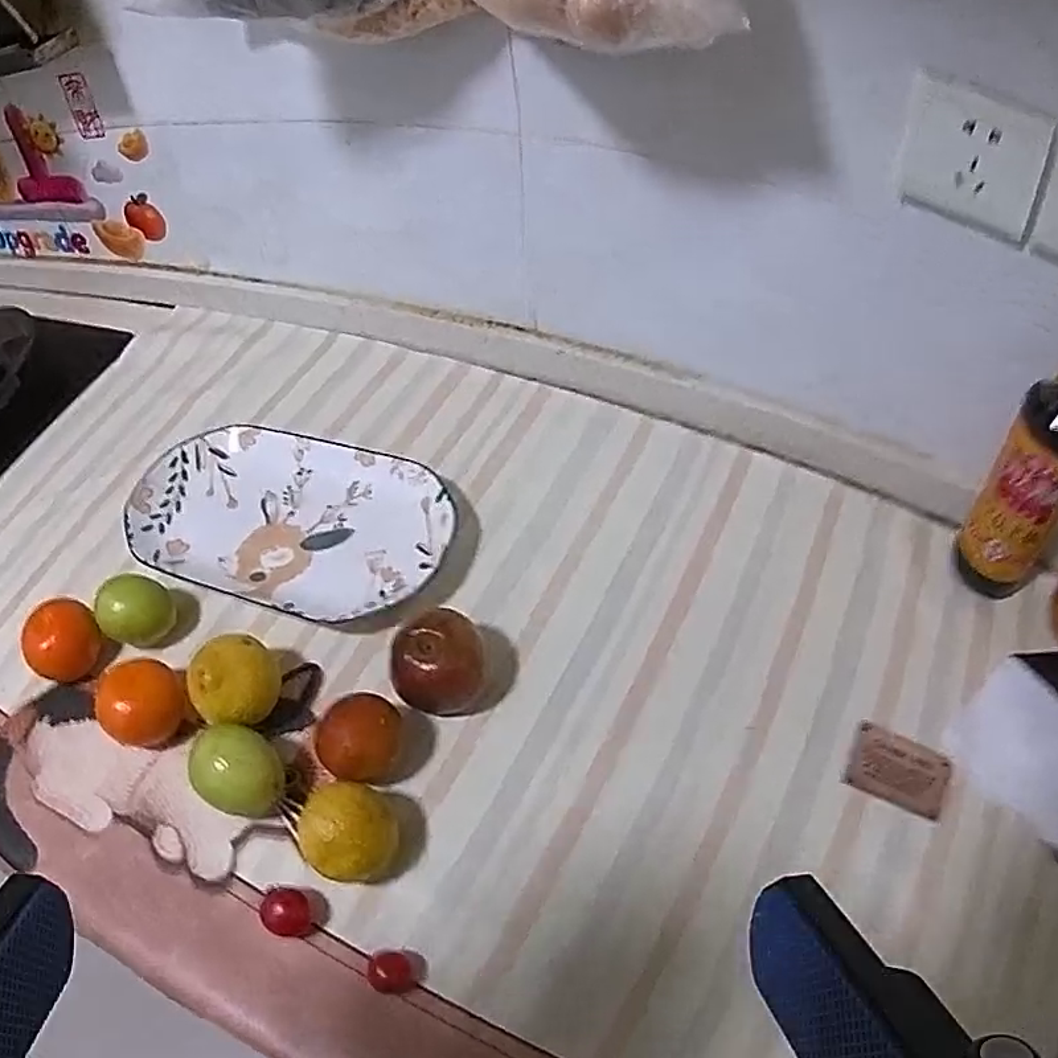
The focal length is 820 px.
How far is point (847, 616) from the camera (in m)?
0.52
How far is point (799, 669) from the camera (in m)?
0.51
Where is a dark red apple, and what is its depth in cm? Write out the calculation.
Location: (438, 660)
Edge pixels: (435, 609), (442, 717)
Size in pixels = √((442 - 435)² + (717 - 609)²) = 108 px
Real size ≈ 6.8 cm
Depth = focal length × real size / size in pixels = 820 × 6.8 / 108 = 51.6 cm
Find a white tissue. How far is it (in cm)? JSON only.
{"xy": [1040, 774], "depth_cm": 42.5}
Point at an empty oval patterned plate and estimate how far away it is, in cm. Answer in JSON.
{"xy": [291, 520], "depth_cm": 63.3}
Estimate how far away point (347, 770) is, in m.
0.48
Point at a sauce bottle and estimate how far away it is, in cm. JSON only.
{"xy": [1036, 470], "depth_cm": 40.7}
